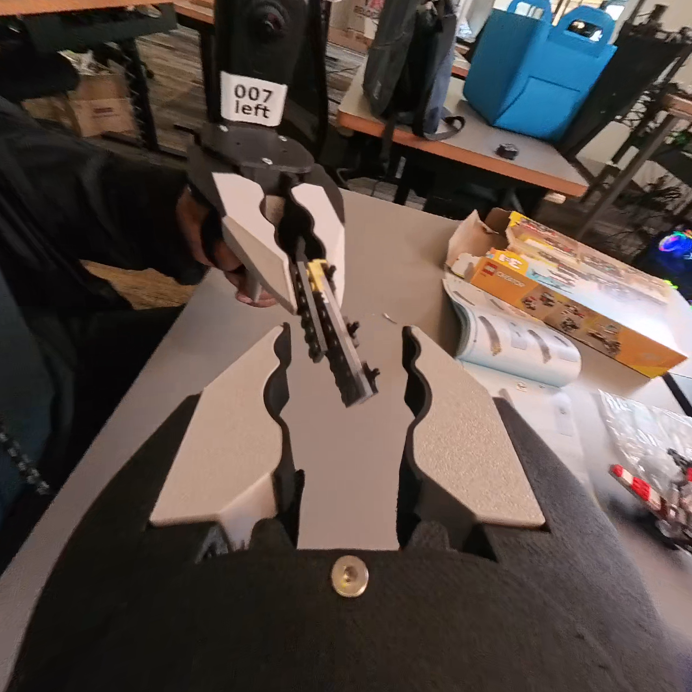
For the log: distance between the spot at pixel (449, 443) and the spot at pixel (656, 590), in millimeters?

311

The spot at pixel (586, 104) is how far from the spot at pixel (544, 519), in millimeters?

1552

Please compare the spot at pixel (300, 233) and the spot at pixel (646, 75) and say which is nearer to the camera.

spot at pixel (300, 233)

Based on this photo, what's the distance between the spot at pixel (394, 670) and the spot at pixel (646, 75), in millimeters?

1559

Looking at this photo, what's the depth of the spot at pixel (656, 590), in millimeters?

233

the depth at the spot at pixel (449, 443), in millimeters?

78

